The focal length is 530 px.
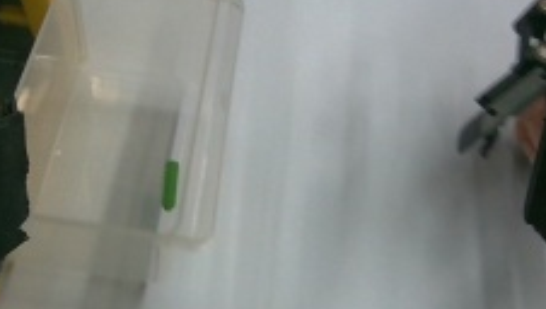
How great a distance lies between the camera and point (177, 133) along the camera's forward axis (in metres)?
0.303

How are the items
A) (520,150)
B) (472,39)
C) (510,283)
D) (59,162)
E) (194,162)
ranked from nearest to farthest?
1. (194,162)
2. (59,162)
3. (510,283)
4. (520,150)
5. (472,39)

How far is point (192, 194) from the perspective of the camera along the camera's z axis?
182mm

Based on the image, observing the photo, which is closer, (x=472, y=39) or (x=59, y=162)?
(x=59, y=162)

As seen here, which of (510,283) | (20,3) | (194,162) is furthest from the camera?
(510,283)

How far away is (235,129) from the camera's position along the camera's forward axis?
31.2 cm

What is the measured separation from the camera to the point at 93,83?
0.296 metres

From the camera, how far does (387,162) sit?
0.322m

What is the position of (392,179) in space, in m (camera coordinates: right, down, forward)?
(0.069, 0.014, 0.317)

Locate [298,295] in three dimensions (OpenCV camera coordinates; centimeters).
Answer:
(1.2, 7.2, 27.9)

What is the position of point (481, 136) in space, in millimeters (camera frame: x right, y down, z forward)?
(79, -7, 207)

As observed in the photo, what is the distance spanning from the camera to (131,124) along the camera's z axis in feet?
0.980

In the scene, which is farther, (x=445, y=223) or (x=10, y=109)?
(x=445, y=223)

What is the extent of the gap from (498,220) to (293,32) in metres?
0.170

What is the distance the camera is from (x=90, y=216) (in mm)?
273

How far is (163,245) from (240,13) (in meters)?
0.106

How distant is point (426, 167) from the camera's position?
1.068 feet

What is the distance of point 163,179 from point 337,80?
5.10 inches

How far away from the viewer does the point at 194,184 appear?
18.4 centimetres

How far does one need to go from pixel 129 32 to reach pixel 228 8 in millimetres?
67

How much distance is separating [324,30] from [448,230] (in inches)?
5.88

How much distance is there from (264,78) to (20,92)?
169 mm

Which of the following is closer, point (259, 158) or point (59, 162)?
point (59, 162)
